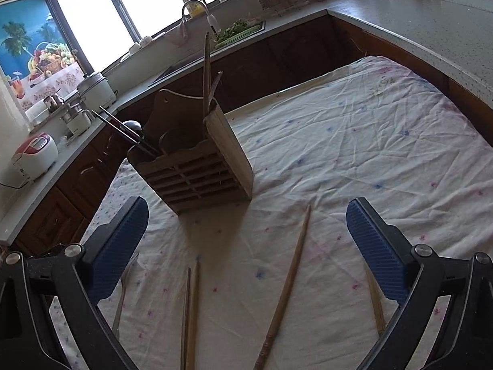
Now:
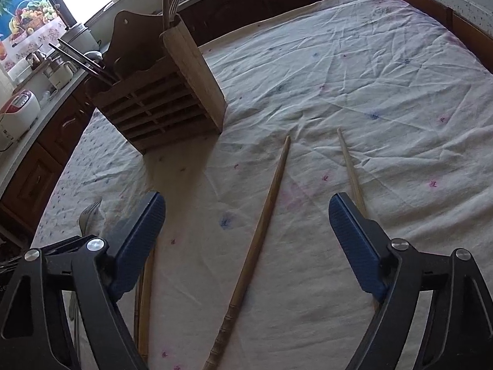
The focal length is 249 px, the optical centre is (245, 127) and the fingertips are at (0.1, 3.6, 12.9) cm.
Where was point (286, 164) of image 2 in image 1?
[308, 227]
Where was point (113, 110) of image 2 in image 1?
[155, 178]
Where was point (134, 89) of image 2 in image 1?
[177, 163]
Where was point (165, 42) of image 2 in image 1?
[208, 128]
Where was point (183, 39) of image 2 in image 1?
[220, 122]
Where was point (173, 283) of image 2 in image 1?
[217, 322]
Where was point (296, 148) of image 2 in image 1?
[316, 215]
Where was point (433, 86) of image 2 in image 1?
[427, 155]
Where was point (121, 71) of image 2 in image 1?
[166, 147]
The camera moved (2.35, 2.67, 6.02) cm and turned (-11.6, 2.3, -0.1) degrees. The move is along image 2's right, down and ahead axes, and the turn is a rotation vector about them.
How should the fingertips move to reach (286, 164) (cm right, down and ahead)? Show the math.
Same point in image 1: (308, 227)
Lens distortion: small
Without the rotation = (308, 227) rotated by (11.6, -2.3, 0.1) degrees = (294, 172)
Parallax in x = 294 - 286 = 8 px, too small to triangulate
Depth by eye ≈ 22.9 cm
Right of the camera ≈ 3.9 cm
Down from the camera ≈ 3.5 cm
From the fingertips = (right, down, depth) - fingertips = (3.9, 3.5, 22.9) - (0.1, 3.6, 12.9) = (3.8, -0.1, 10.0) cm
Between the fingers? no
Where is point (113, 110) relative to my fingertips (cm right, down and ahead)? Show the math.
Same point in image 1: (155, 178)
Lens distortion: too large to triangulate
Depth by eye ≈ 29.6 cm
Right of the camera ≈ -17.5 cm
Down from the camera ≈ -2.2 cm
From the fingertips = (right, down, depth) - fingertips = (-17.5, -2.2, 29.6) - (0.1, 3.6, 12.9) = (-17.6, -5.8, 16.7) cm
Between the fingers? no
